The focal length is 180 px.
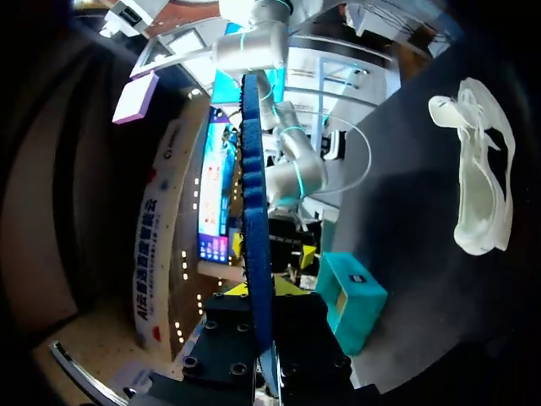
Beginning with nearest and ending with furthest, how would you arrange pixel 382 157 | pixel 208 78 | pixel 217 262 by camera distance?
1. pixel 382 157
2. pixel 208 78
3. pixel 217 262

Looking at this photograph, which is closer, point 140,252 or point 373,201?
point 373,201

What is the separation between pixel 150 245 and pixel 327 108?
655.1 centimetres

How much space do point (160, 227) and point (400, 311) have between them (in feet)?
19.09

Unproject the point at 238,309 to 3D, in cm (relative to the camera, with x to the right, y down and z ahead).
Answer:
(-1.5, 5.0, 7.6)

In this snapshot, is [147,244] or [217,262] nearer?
[147,244]

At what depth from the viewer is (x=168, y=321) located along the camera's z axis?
15.276 feet

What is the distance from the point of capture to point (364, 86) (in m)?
1.95

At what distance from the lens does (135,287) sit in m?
4.46

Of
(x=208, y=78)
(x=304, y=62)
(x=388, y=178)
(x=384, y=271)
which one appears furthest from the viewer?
(x=208, y=78)

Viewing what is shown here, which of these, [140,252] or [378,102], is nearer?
[378,102]

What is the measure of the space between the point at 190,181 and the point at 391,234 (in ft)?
20.58

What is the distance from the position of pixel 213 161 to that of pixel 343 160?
15.610ft

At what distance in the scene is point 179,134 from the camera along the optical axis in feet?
15.56

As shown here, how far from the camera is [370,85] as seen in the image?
5.763ft

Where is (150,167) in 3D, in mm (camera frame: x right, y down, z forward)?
(-3736, -1242, 4673)

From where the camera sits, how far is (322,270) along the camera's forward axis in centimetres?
76.8

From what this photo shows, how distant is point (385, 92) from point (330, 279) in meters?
2.03

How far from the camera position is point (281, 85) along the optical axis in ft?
4.16

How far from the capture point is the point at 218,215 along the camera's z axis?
6.56 metres

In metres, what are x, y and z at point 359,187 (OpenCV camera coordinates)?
(0.413, -0.090, 0.740)

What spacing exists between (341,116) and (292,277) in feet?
11.13

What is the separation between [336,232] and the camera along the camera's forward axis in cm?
103.5
